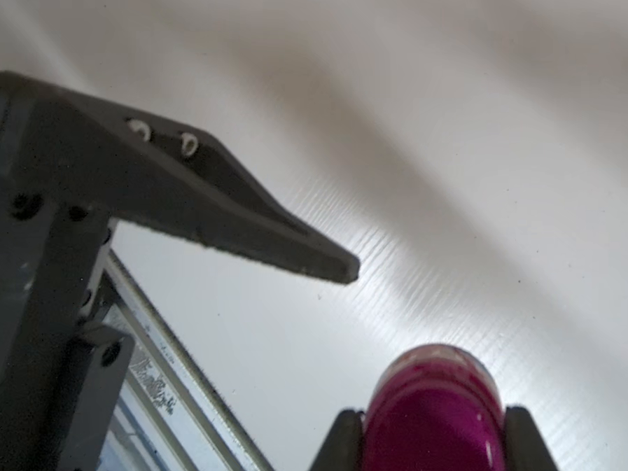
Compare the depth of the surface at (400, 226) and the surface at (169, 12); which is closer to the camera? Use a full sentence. Measured from the camera, the closer of the surface at (400, 226) and the surface at (169, 12) is the surface at (400, 226).
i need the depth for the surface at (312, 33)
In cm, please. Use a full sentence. Measured from the camera, the surface at (312, 33) is 28.8 cm away.
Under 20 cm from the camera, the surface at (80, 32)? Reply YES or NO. NO
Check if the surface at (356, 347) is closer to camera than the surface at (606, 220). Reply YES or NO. NO
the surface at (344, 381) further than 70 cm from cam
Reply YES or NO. NO
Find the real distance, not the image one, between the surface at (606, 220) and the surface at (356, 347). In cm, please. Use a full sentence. The direct distance between the surface at (606, 220) and the surface at (356, 347) works out to 15.6 cm.
